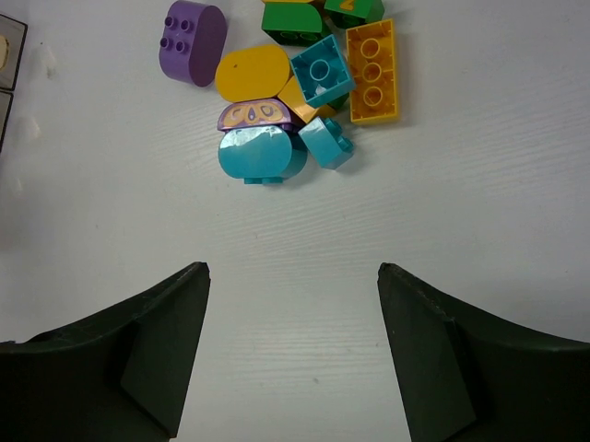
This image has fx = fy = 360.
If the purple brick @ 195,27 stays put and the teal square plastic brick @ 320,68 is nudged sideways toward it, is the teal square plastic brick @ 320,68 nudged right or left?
left

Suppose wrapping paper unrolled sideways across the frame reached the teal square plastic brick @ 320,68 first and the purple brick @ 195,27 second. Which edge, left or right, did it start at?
right

